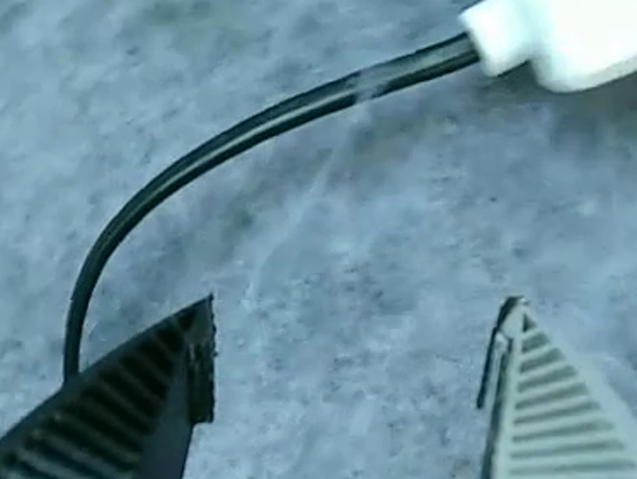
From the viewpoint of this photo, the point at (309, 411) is 16.3 cm away.
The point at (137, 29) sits 14.7 cm from the camera.
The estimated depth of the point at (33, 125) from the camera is 15.4 cm.
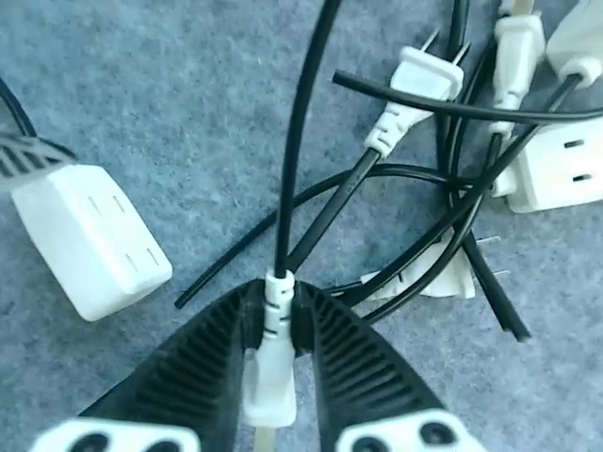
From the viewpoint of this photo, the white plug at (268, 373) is 12.3 cm away.
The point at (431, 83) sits 15.2 cm from the camera.
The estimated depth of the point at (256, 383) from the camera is 12.4 cm.
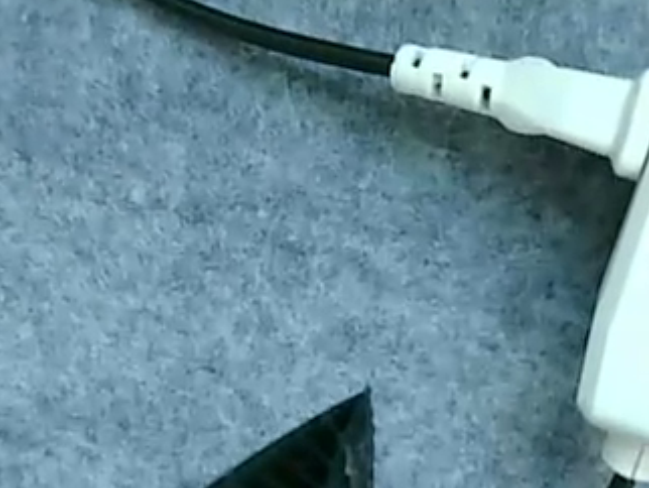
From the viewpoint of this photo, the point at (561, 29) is 13.5 cm away.
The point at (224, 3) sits 14.9 cm from the camera.
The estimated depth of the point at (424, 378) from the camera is 14.7 cm.
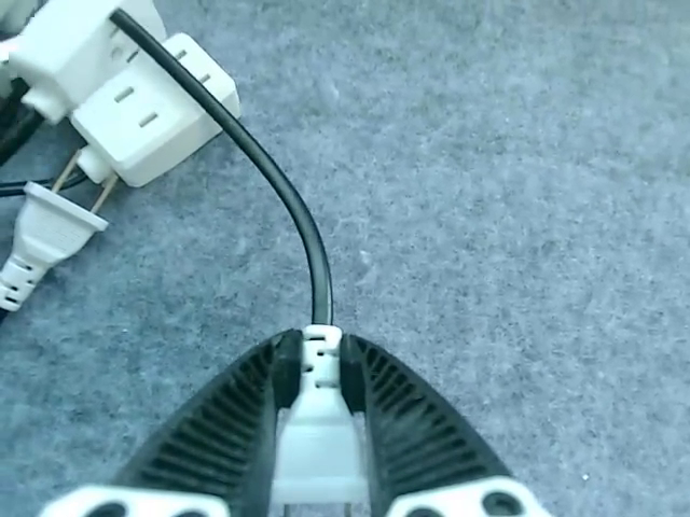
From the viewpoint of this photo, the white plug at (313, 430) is 10.5 cm away.
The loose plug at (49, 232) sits 15.1 cm from the camera.
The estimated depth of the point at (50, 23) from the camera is 14.6 cm.
